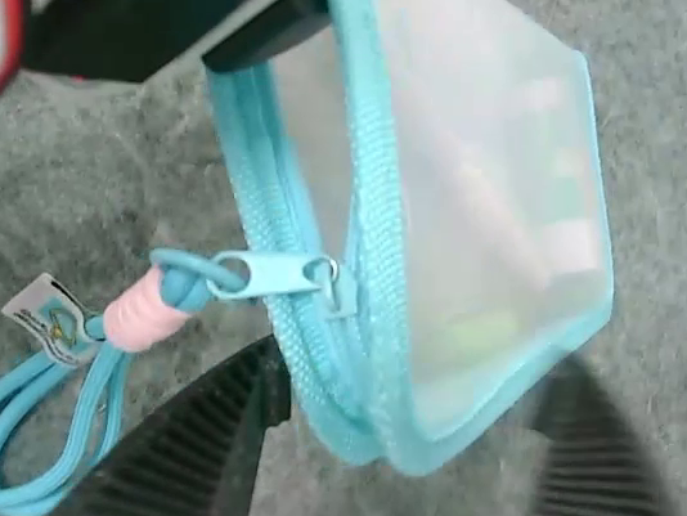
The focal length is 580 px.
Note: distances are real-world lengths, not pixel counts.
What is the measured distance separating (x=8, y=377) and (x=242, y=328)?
7.9 cm

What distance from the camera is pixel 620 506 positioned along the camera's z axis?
0.08 m

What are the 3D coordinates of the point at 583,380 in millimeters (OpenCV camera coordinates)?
(46, 23, 112)

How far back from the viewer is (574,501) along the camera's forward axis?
3.30 inches

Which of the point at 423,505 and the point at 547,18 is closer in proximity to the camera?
the point at 423,505

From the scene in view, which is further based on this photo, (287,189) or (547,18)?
(547,18)

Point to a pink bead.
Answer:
(147, 313)

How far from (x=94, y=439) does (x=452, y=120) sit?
185 mm

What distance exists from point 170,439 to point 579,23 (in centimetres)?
29.9

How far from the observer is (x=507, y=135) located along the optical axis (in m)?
0.26

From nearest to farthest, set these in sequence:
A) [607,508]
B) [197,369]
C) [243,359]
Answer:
[607,508] → [243,359] → [197,369]

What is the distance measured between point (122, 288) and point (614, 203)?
0.24m

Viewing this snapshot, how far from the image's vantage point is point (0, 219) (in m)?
0.20

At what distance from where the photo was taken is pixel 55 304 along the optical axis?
0.660 ft

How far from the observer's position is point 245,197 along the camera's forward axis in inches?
5.12

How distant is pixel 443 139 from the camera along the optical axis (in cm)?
24.3

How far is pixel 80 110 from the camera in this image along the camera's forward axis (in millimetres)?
214

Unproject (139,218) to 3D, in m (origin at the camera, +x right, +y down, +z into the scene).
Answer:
(-0.075, -0.015, 0.215)
